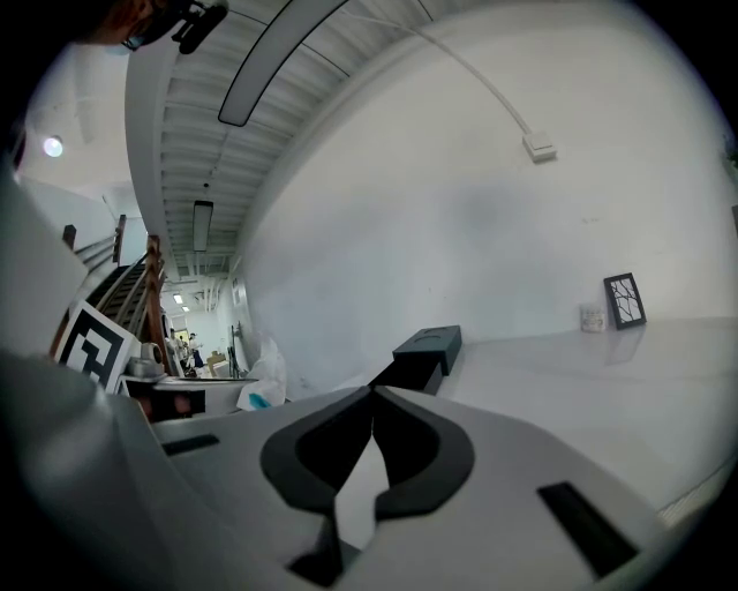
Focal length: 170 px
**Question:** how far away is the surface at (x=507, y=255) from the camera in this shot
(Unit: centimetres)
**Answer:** 44.9 centimetres

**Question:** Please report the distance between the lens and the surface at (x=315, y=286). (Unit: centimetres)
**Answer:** 103.1 centimetres

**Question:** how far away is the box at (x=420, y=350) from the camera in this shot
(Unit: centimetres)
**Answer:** 43.1 centimetres

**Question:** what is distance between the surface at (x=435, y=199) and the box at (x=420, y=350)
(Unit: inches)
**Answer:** 20.4 inches

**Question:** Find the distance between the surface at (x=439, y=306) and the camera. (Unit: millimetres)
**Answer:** 605 millimetres

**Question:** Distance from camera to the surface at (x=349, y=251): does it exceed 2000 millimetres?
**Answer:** no

